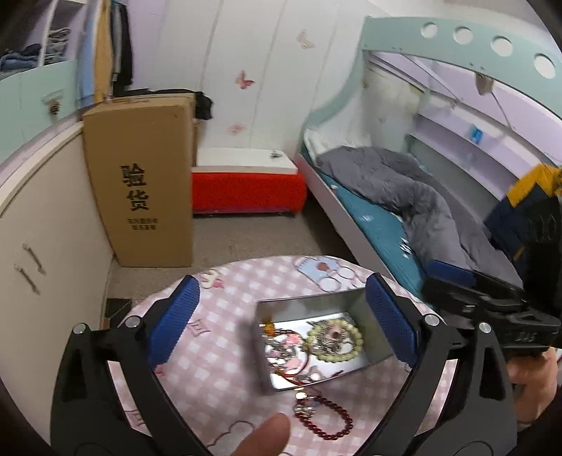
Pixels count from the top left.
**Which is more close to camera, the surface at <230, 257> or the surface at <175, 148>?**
The closer one is the surface at <175, 148>.

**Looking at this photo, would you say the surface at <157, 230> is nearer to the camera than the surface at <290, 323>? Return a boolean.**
false

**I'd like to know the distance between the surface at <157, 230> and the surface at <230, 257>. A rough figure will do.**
Approximately 0.45 meters.

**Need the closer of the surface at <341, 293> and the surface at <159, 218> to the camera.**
The surface at <341, 293> sits closer.

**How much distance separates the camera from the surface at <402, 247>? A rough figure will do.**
Somewhere near 0.91 meters.

